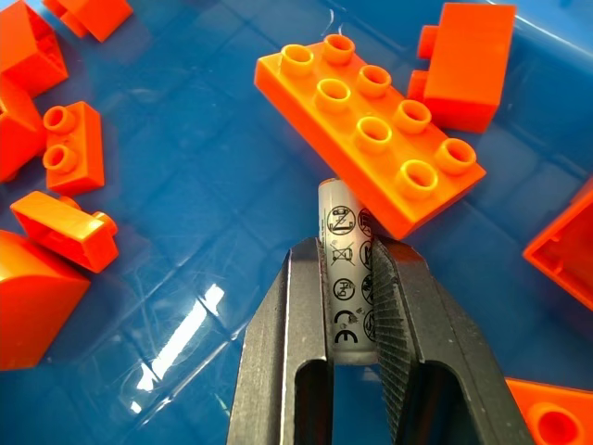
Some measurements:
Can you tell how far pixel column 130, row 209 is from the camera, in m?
0.127 m
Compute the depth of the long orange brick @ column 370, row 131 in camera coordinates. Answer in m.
0.096 m
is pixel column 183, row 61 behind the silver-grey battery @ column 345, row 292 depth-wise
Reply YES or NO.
YES
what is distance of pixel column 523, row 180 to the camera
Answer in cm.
10.4 cm
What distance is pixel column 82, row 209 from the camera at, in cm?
13.0 cm
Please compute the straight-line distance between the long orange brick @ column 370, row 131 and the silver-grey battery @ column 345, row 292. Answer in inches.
1.7 in
